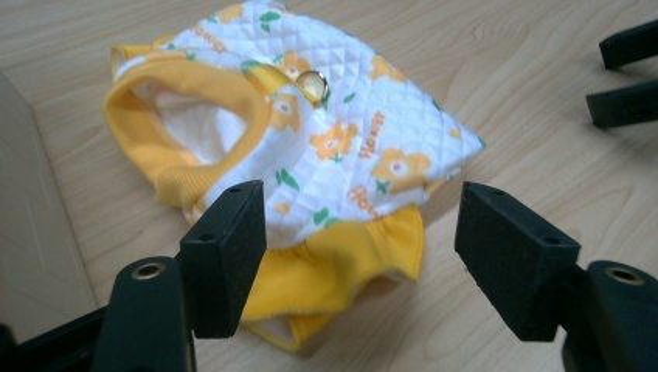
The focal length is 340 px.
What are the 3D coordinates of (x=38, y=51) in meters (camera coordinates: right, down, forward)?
(-0.232, -0.107, 0.267)

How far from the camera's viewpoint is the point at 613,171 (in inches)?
7.56

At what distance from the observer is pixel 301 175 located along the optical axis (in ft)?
0.553

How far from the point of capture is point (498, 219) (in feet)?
0.249

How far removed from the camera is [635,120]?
190 millimetres

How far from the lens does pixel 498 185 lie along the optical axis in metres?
0.187

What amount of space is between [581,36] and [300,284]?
29.9 centimetres

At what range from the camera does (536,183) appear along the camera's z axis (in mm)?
187

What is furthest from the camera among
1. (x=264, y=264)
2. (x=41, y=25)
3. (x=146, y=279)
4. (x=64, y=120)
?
(x=41, y=25)

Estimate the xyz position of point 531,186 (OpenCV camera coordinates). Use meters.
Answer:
(0.114, 0.001, 0.186)

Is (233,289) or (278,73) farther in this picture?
(278,73)

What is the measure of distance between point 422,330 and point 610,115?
172 millimetres

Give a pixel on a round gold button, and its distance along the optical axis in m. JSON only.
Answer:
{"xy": [312, 84], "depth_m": 0.215}

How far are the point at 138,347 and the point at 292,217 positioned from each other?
3.69 inches

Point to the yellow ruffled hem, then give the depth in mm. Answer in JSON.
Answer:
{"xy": [334, 272], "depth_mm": 130}

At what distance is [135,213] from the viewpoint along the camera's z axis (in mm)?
180

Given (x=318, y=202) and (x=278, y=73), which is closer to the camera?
(x=318, y=202)

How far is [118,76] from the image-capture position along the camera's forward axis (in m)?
0.178

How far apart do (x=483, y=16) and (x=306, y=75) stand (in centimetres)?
18.1
